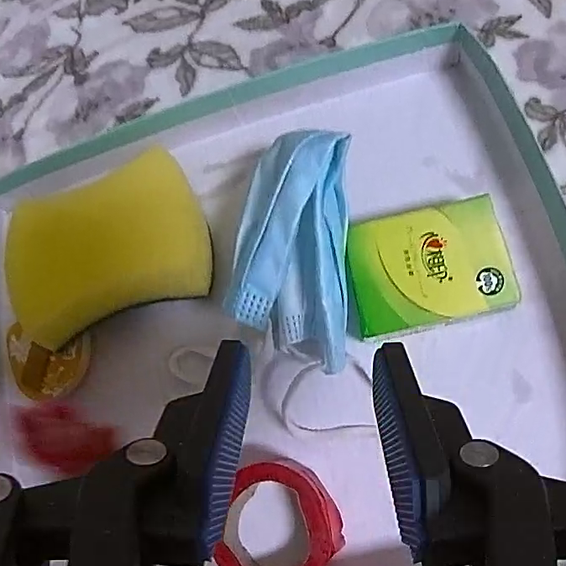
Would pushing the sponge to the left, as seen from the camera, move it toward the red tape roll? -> No
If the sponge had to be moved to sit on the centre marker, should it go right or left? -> Right
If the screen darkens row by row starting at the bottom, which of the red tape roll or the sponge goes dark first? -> The red tape roll
